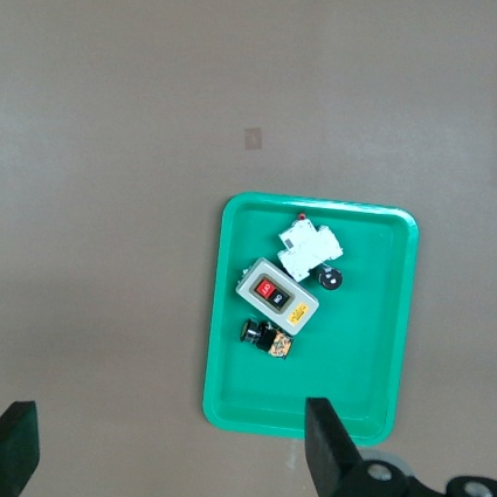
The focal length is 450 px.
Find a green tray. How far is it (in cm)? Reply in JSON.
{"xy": [345, 357], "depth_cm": 64.0}
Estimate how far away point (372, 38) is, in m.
0.613
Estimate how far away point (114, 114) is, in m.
0.634
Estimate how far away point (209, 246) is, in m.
0.640
